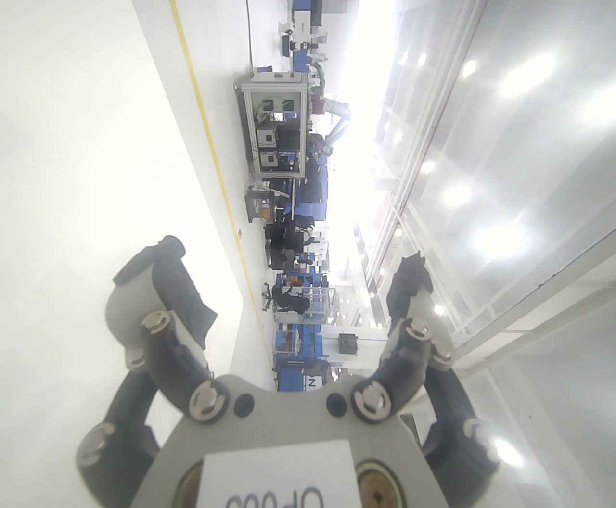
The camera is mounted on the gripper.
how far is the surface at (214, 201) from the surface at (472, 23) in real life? 6.83 meters.
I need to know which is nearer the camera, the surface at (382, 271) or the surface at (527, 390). The surface at (527, 390).
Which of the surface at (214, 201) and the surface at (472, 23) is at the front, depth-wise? The surface at (214, 201).
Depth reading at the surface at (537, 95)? 3.84 meters.
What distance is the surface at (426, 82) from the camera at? 5.92 meters.
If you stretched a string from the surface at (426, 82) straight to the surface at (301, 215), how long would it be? 5.23 meters.
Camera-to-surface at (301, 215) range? 5.04 meters.
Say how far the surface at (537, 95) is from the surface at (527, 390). 5.91 meters.
